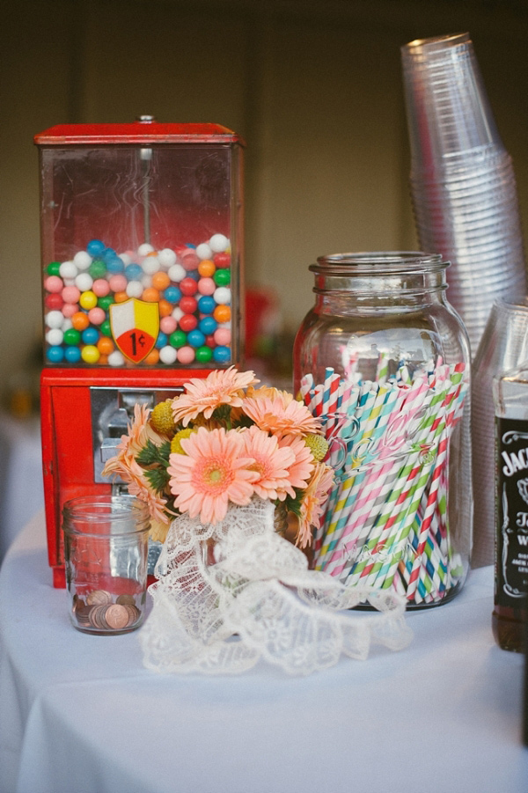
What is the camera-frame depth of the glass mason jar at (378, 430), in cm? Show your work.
Edge pixels: (404, 251), (409, 609)
Physical span across the line of sight ≈ 38.8 cm
Span in the image = sqrt((409 - 404)^2 + (609 - 251)^2) = 358 px
Focal length ≈ 820 px
Depth = focal length * physical span / span in the image = 820 * 38.8 / 358 = 88.9 cm
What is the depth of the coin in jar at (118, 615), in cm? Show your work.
Edge pixels: (117, 604), (117, 629)
Physical span across the line of sight ≈ 2.6 cm
Span in the image = 629 - 604 = 25 px
Depth = focal length * physical span / span in the image = 820 * 2.6 / 25 = 85.3 cm
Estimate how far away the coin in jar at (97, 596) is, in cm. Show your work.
Edge pixels: (86, 597), (112, 597)
Physical span across the line of sight ≈ 2.6 cm
Span in the image = 112 - 86 = 26 px
Depth = focal length * physical span / span in the image = 820 * 2.6 / 26 = 82.0 cm
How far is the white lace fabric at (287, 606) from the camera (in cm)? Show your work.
Edge pixels: (140, 630), (411, 635)
Physical span across the line of sight ≈ 24.8 cm
Span in the image = sqrt((411 - 140)^2 + (635 - 630)^2) = 271 px
Depth = focal length * physical span / span in the image = 820 * 24.8 / 271 = 75.0 cm
